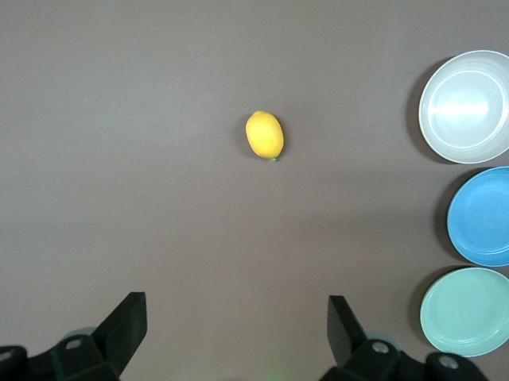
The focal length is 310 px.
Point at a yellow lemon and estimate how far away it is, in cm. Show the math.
Pixel: (265, 134)
Opposite edges: (257, 111), (273, 159)
Span in pixels = √((273 - 257)² + (159 - 111)²) = 51 px
Physical span ≈ 9.1 cm
Distance from the camera = focal length · physical span / span in pixels = 310 · 9.1 / 51 = 55.3 cm
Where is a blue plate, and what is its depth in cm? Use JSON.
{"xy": [485, 216], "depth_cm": 59.8}
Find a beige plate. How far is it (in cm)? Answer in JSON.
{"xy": [465, 106], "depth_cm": 56.1}
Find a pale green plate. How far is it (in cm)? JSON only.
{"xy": [468, 311], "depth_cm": 63.6}
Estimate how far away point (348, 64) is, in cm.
56.2
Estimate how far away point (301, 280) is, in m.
0.639
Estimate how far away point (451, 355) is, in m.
0.099
